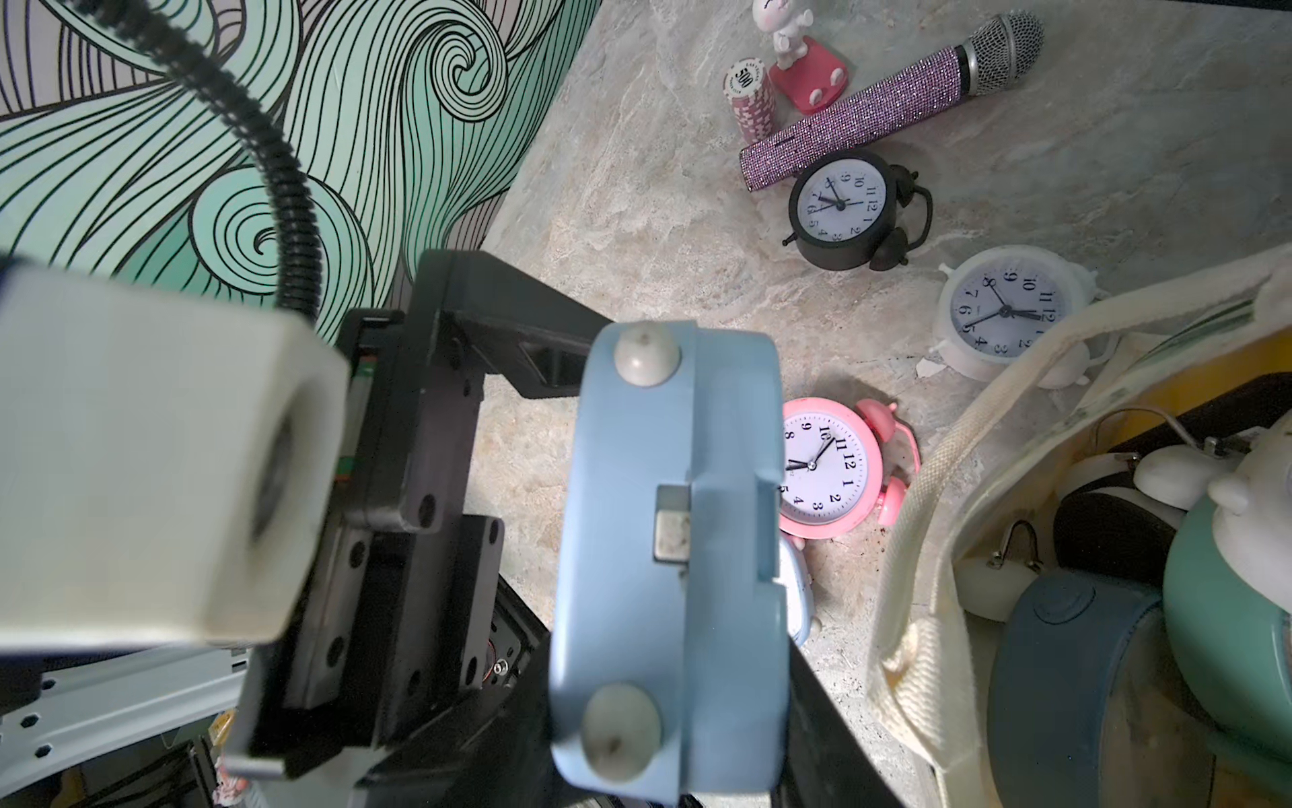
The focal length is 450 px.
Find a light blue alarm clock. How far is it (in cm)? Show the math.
Location: (671, 558)
Edges: (560, 560), (776, 565)
Span in the image = sqrt((776 - 560)^2 + (565 - 560)^2) = 216 px
True span: about 3.8 cm
Depth = focal length * true span / span in the image = 450 * 3.8 / 216 = 7.9 cm
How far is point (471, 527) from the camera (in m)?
0.148
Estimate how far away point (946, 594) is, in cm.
14.2
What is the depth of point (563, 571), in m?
0.077
